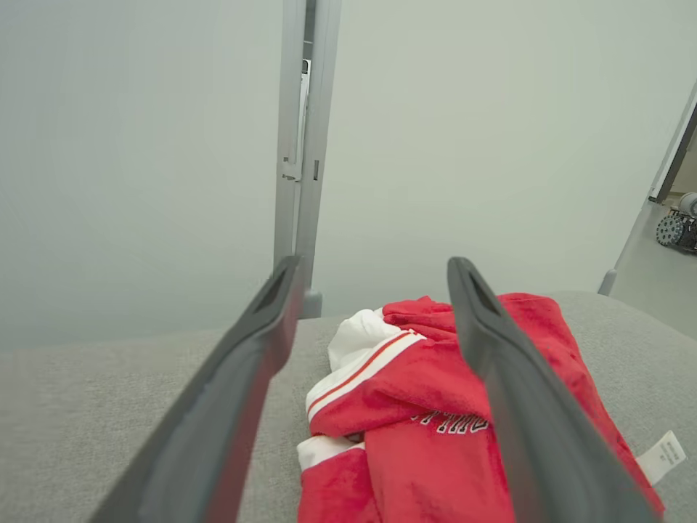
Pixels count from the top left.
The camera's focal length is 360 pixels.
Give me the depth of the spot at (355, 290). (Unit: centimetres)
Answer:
The spot at (355, 290) sits about 75.1cm away.
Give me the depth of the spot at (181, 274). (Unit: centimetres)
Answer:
The spot at (181, 274) sits about 61.4cm away.
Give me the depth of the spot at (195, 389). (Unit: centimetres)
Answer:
The spot at (195, 389) sits about 6.8cm away.
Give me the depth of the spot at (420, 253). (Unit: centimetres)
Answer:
The spot at (420, 253) sits about 76.1cm away.
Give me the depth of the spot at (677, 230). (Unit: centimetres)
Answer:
The spot at (677, 230) sits about 222.4cm away.
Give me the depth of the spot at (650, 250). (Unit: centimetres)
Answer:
The spot at (650, 250) sits about 218.2cm away.
